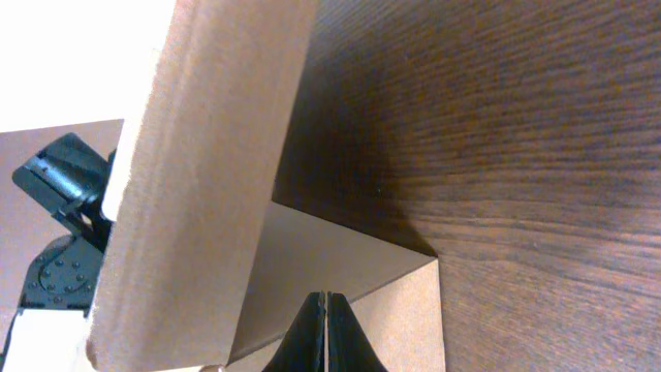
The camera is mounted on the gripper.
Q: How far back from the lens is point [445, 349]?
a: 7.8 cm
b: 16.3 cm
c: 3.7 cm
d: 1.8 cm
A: b: 16.3 cm
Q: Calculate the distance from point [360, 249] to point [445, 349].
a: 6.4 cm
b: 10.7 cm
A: a: 6.4 cm
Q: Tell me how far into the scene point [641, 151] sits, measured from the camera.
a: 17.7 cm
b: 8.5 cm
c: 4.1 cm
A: b: 8.5 cm
